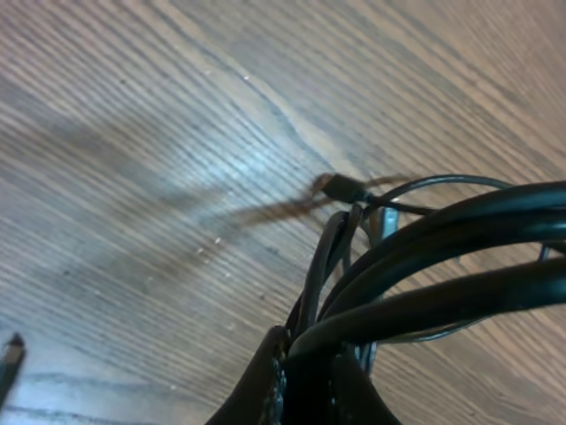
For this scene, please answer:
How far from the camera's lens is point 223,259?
0.208 meters

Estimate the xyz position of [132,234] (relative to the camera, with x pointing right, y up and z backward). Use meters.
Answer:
(-0.073, -0.011, -0.193)

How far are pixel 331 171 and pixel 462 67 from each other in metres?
0.123

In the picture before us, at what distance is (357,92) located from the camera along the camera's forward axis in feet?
0.748

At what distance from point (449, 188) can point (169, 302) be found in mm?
192

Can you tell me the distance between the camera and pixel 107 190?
0.619 ft

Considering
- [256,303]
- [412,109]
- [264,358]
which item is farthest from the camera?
[412,109]

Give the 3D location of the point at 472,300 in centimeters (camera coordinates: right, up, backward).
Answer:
(3.0, -1.4, -5.8)

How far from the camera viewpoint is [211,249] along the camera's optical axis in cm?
20.6

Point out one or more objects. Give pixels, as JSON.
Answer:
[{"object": "cables", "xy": [525, 224]}]

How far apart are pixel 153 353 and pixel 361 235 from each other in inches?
5.23

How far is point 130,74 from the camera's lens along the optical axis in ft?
0.619

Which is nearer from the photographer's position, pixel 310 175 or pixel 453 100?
pixel 310 175

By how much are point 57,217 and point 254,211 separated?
0.302ft

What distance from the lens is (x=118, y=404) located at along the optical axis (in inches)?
7.71

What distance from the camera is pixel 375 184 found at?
0.772 feet

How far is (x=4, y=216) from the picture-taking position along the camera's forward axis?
17.6cm

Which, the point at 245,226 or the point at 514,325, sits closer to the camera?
the point at 245,226
